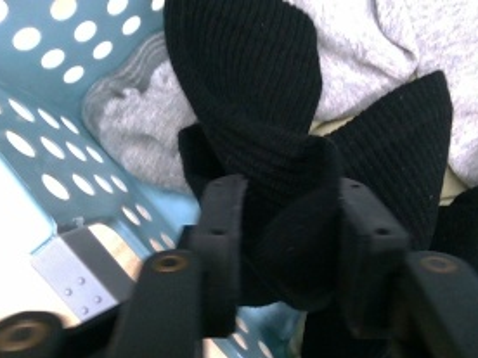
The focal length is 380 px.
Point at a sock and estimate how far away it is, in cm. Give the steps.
Location: (135, 108)
Edges: (119, 68), (166, 188)
Span in pixels = sqrt((166 - 119)^2 + (188 - 68)^2) = 129 px
Real span ≈ 5.4 cm
Depth = focal length * real span / span in pixels = 380 * 5.4 / 129 = 15.9 cm
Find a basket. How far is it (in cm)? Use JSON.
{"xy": [18, 54], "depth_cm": 12.0}
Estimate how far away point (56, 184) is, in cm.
10.6
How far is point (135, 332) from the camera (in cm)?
5.7
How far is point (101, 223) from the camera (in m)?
0.113
